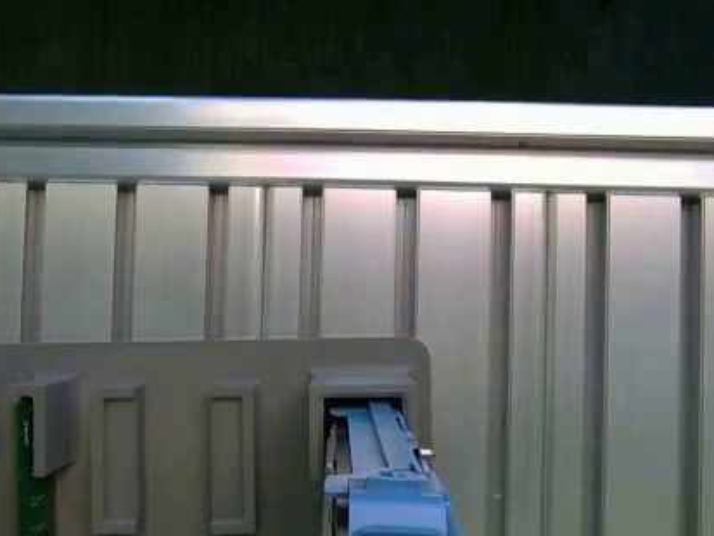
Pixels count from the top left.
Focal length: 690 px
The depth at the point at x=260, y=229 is 28.6 cm.
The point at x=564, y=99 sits 109.3 cm from the camera.
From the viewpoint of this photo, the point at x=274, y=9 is 110.1 cm away.
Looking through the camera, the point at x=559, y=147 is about 29.1 cm away.
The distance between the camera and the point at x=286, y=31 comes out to 109.8 cm.
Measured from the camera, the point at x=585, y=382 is 28.6 cm away.
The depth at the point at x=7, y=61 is 109.8 cm.
